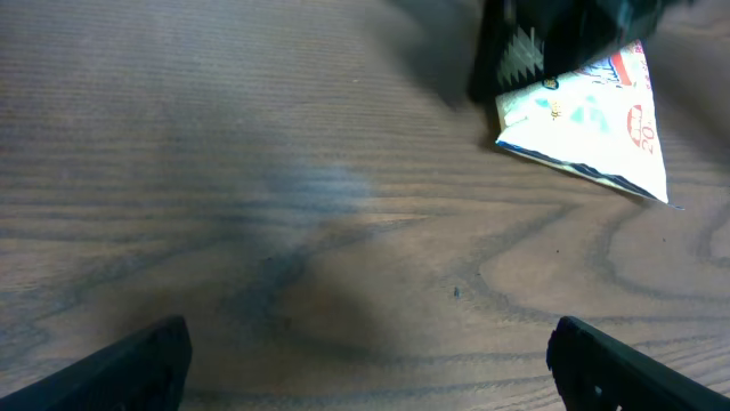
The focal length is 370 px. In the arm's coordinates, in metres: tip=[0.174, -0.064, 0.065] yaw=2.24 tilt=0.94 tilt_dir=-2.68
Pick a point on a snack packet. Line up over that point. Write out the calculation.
Snack packet: pixel (576, 119)
Going straight down, the gripper lands at: (316, 357)
Error right in the image ≈ 0.168 m
Error up in the image ≈ 0.158 m
Image right, in the arm's axes = (cos(yaw), sin(yaw)) = (cos(2.24), sin(2.24)) = (-0.620, 0.784)
Image up, in the arm's axes = (-sin(yaw), cos(yaw)) = (-0.784, -0.620)
Move = error right × image right + error up × image up = 0.168 × (-0.620, 0.784) + 0.158 × (-0.784, -0.620) = (-0.228, 0.034) m
Goal = tip + move = (0.174, -0.064) + (-0.228, 0.034) = (-0.054, -0.030) m
Length of the move = √((-0.228)² + 0.034²) = 0.231 m
Already lined up (within 0.02 m)? 0.231 ≥ 0.02, so no
